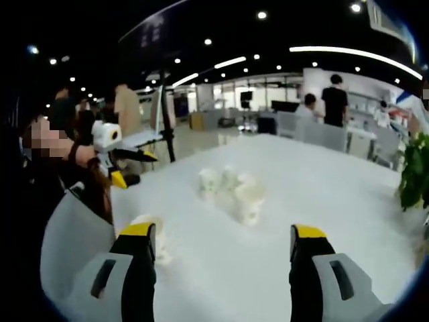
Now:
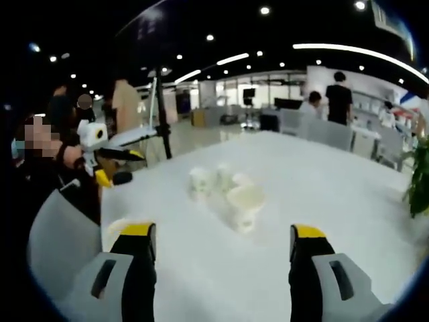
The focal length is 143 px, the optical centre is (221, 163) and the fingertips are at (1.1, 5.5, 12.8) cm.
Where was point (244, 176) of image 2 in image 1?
[248, 176]
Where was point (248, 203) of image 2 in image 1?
[253, 198]
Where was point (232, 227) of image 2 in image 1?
[239, 220]
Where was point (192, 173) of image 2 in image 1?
[202, 173]
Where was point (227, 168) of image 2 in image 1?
[232, 169]
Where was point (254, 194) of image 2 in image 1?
[257, 191]
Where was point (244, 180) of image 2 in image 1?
[248, 179]
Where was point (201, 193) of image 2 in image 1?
[209, 192]
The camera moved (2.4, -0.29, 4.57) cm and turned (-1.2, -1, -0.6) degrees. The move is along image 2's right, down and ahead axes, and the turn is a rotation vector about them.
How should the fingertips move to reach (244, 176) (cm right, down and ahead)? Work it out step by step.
In image 1: (248, 176)
Lens distortion: small
Without the rotation = (248, 176) rotated by (1.2, 1, 0.6) degrees = (250, 173)
Parallax in x = 250 − 244 = 6 px, too small to triangulate
Depth by eye ≈ 33.6 cm
Right of the camera ≈ 5.3 cm
Down from the camera ≈ 3.3 cm
From the fingertips = (right, down, depth) − fingertips = (5.3, 3.3, 33.6) − (1.1, 5.5, 12.8) = (4.2, -2.2, 20.8) cm
Would closing now pinch that exact spot? no
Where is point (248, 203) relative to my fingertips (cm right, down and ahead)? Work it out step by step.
In image 1: (253, 198)
Lens distortion: small
Without the rotation = (253, 198) rotated by (1.2, 1, 0.6) degrees = (255, 195)
Parallax in y = 195 − 203 = -8 px, too small to triangulate
Depth by eye ≈ 25.1 cm
Right of the camera ≈ 4.9 cm
Down from the camera ≈ 7.4 cm
From the fingertips = (right, down, depth) − fingertips = (4.9, 7.4, 25.1) − (1.1, 5.5, 12.8) = (3.8, 1.9, 12.3) cm
Would closing now pinch that exact spot? no
